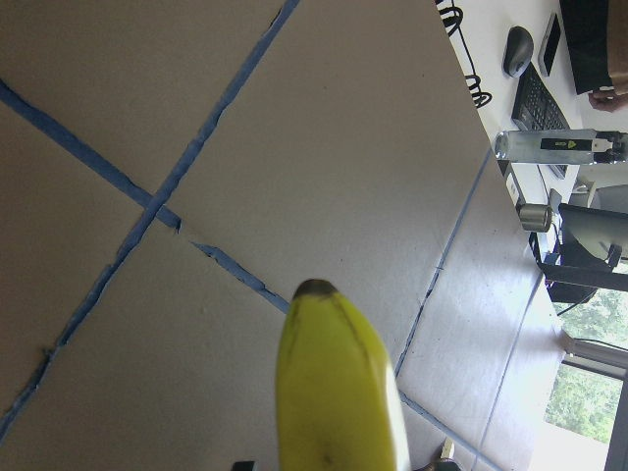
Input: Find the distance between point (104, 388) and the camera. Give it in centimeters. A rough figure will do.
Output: Roughly 30 centimeters
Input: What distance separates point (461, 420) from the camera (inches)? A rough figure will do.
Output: Roughly 30 inches
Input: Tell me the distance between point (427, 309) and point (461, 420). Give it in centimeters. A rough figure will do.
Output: Roughly 27 centimeters
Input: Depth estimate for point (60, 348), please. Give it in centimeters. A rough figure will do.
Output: Roughly 28 centimeters
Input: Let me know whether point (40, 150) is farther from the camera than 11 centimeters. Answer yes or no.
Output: Yes
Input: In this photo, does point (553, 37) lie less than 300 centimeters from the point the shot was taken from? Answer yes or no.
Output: Yes
